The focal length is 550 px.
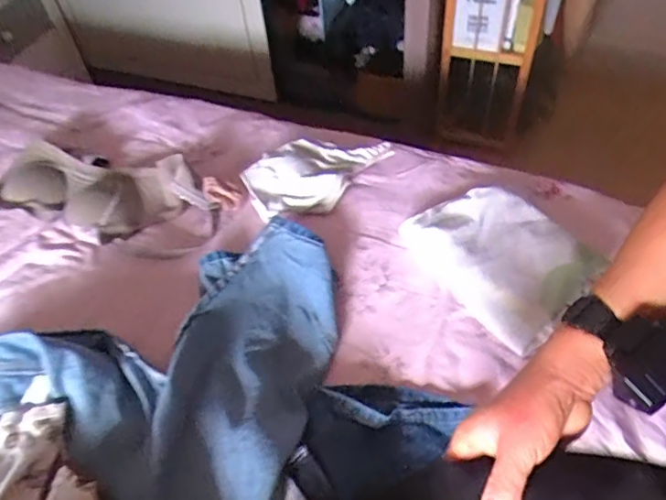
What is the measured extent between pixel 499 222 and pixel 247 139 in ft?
1.64

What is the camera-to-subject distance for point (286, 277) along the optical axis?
75.6cm

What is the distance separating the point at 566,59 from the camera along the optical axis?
68.30 inches

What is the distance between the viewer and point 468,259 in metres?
0.76

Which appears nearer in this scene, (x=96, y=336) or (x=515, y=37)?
(x=96, y=336)

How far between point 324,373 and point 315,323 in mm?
79

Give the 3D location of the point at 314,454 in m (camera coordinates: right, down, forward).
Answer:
(-0.020, 0.214, 0.582)

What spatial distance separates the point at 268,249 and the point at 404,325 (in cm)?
22.2

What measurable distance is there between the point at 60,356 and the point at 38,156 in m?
0.47

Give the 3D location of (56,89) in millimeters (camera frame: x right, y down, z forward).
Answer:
(-532, -309, 1067)

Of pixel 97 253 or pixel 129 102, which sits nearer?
pixel 97 253

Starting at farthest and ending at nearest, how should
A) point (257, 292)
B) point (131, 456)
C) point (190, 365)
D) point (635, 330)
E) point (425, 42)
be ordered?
point (425, 42)
point (257, 292)
point (190, 365)
point (131, 456)
point (635, 330)

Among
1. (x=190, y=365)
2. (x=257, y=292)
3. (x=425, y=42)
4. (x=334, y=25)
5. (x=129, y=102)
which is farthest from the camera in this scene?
(x=334, y=25)

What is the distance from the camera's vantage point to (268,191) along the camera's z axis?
0.89 metres

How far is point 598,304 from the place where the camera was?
403 millimetres

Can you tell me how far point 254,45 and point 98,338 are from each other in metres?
1.19

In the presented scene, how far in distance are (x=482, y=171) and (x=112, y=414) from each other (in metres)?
0.69

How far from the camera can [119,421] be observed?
60.2cm

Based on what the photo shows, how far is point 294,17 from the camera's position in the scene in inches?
71.08

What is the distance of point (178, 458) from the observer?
575 millimetres

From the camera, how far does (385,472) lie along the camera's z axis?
1.947 ft

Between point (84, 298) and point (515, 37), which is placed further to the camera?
point (515, 37)

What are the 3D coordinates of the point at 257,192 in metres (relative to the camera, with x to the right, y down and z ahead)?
(-0.122, -0.092, 0.893)
